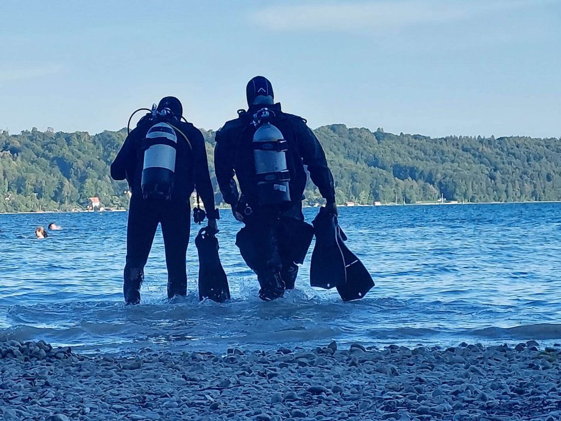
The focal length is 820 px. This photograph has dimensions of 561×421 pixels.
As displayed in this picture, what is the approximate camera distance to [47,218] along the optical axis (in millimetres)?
67812

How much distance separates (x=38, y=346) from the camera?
6.16m

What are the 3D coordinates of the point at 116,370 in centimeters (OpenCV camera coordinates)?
(-107, 105, 537)

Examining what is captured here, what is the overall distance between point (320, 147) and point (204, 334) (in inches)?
90.5

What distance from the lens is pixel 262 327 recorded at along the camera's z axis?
7449mm

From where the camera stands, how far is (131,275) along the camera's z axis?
324 inches

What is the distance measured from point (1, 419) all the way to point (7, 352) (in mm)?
2137

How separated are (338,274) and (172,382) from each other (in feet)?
12.0

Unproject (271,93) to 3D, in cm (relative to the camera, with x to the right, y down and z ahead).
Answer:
(-9, -120, 843)

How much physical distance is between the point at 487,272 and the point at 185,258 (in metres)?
6.58

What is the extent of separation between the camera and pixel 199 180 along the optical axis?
8.14 metres

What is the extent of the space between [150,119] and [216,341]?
8.07 ft

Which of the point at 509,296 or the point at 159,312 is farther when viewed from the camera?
the point at 509,296

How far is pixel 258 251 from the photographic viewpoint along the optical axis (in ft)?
27.1

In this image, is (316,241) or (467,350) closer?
(467,350)

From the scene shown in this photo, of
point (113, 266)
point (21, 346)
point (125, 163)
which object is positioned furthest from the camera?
point (113, 266)

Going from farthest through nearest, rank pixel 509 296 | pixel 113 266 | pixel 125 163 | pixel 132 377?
pixel 113 266 > pixel 509 296 > pixel 125 163 > pixel 132 377

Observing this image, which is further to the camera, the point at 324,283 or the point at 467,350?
the point at 324,283

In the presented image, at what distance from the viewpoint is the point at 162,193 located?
774 cm

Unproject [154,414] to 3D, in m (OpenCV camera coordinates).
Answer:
(-0.65, 1.05, 4.23)

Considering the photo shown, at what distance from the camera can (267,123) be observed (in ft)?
26.5

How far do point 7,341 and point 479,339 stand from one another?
3930 millimetres

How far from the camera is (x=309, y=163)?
8.26 metres
